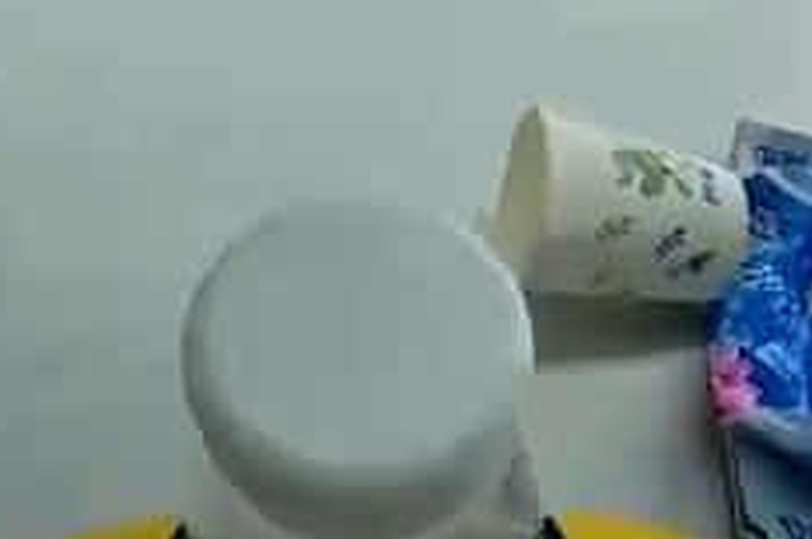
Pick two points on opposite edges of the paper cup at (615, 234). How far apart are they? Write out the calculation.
True size ~ 5.6 cm
Opposite edges: (595, 297), (646, 140)
Size in pixels = sqrt((646 - 595)**2 + (297 - 140)**2) = 165 px
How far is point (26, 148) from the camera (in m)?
0.32
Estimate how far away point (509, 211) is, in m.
0.27
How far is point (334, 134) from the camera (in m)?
0.33
